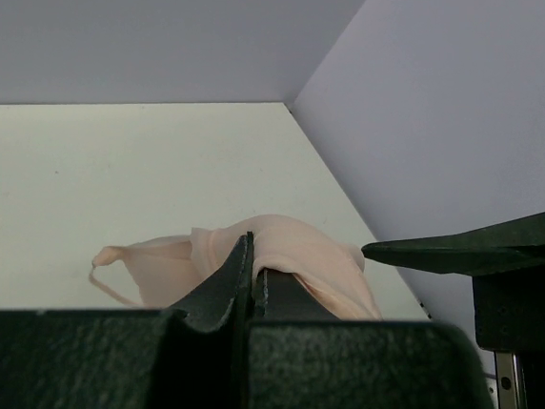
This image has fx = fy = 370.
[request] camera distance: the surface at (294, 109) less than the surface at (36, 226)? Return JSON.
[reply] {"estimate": false}
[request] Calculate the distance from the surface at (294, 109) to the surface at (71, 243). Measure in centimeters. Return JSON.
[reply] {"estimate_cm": 72.2}
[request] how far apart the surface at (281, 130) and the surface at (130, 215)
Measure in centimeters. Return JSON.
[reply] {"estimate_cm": 47.7}
